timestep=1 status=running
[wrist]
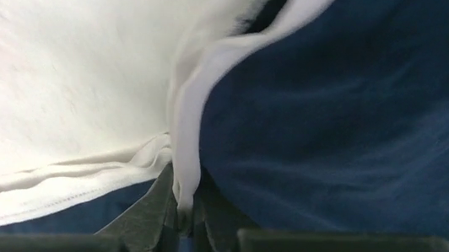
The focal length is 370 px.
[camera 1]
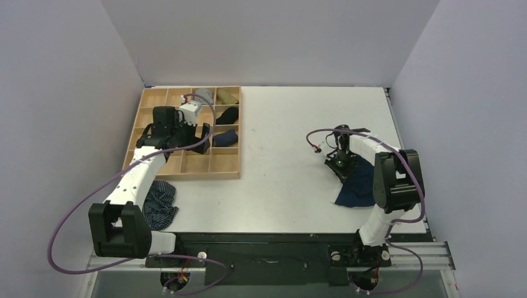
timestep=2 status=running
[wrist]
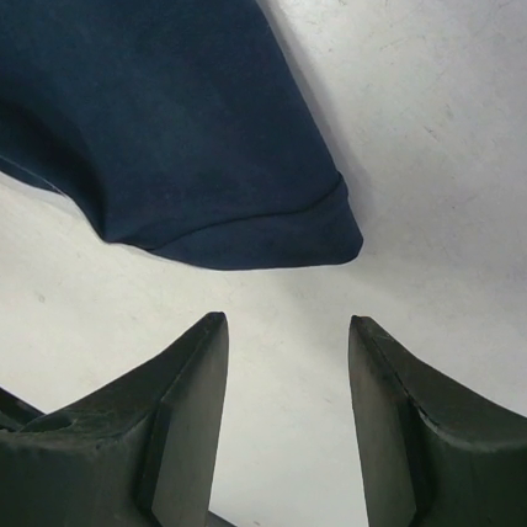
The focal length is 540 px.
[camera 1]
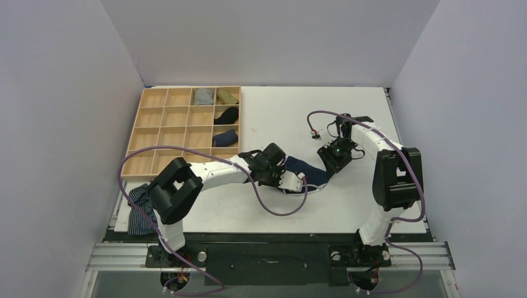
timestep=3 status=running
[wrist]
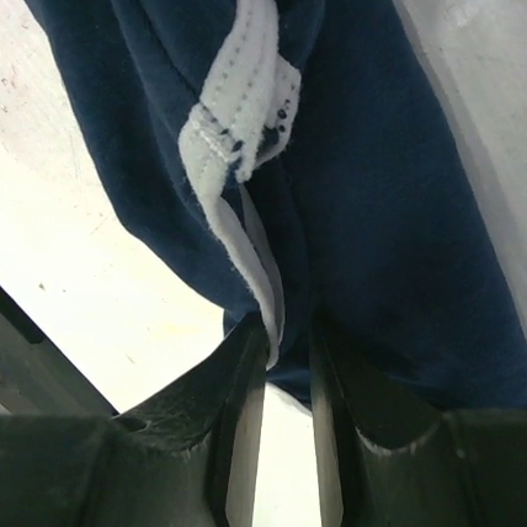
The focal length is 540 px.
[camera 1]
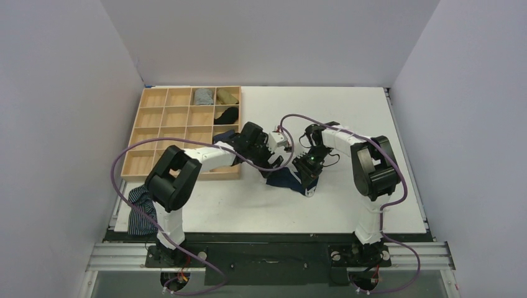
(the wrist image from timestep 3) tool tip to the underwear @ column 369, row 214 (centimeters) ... 5
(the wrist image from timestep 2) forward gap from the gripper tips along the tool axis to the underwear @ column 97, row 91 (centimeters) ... 5
